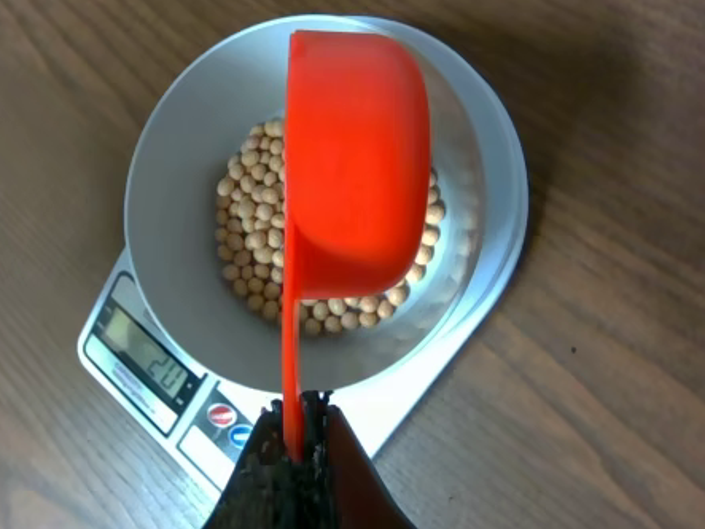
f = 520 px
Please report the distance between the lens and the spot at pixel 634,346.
Roughly 215mm from the viewpoint.
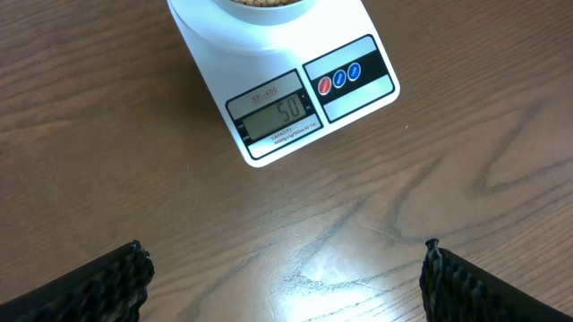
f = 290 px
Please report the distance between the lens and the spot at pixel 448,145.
Roughly 272mm from the viewpoint.
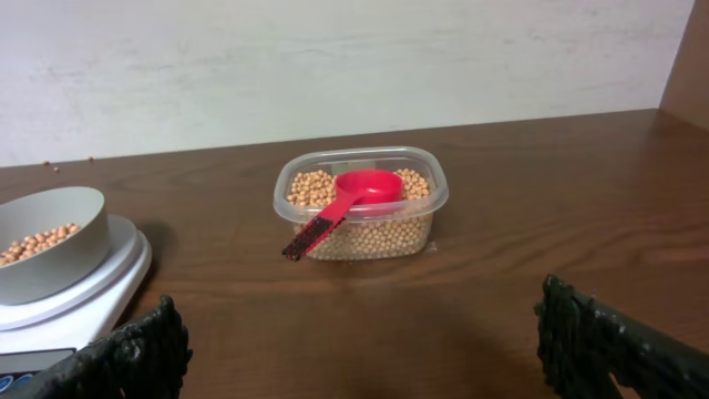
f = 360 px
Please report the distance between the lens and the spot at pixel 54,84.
Roughly 550mm from the viewpoint.
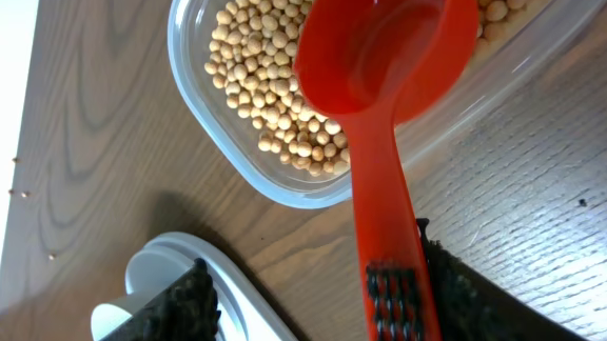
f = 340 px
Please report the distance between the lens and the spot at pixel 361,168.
Roughly 93mm from the viewpoint.
